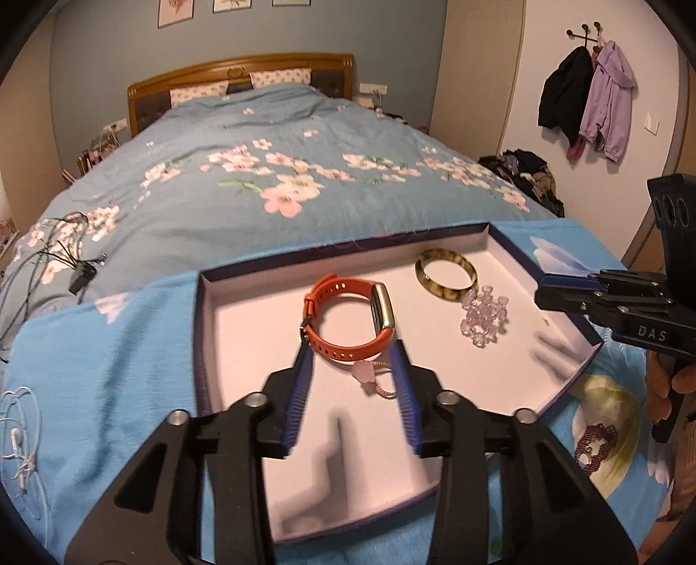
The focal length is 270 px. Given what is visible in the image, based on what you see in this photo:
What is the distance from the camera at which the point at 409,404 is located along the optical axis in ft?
0.257

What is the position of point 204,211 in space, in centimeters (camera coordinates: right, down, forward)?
(-23.5, -11.1, 37.4)

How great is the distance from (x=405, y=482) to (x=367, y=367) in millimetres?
75

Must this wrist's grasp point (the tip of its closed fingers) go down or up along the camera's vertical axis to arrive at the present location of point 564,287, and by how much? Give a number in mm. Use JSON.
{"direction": "up", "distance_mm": 30}

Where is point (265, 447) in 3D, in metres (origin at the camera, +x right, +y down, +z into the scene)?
(-0.024, 0.047, 0.062)

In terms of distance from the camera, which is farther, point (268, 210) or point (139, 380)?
point (268, 210)

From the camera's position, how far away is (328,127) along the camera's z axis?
994mm

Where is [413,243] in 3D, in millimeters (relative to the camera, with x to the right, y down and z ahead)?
(57, -34, 240)

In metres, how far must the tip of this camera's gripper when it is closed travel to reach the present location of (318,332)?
0.059

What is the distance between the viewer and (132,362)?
0.459 ft

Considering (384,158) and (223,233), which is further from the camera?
(384,158)

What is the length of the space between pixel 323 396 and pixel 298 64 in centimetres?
216.1

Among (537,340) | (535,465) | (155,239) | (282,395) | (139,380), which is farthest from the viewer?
(155,239)

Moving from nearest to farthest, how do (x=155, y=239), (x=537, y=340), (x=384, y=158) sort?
1. (x=537, y=340)
2. (x=155, y=239)
3. (x=384, y=158)

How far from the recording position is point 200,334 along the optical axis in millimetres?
148

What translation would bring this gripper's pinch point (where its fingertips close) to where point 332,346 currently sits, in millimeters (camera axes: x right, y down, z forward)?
(-11, 5, 27)

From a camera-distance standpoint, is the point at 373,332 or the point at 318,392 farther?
the point at 373,332

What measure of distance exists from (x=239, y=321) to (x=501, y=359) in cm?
20.0

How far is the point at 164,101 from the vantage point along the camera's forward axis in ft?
4.074

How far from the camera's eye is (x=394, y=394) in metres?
0.154

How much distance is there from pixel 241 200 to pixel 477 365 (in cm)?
40.1

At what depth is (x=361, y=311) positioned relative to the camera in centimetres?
20.2

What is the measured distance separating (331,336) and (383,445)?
83mm

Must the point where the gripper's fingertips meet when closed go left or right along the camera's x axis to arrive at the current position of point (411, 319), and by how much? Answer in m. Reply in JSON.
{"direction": "right", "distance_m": 0.046}

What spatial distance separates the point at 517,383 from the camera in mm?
160

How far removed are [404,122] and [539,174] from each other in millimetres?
1282

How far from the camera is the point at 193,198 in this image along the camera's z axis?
0.392 metres
